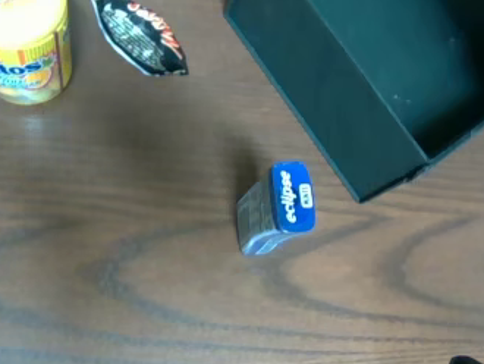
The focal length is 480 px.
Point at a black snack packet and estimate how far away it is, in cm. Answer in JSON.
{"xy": [140, 34], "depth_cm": 32.8}
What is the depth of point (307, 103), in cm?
34.3
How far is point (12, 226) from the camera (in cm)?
29.2
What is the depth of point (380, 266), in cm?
34.6
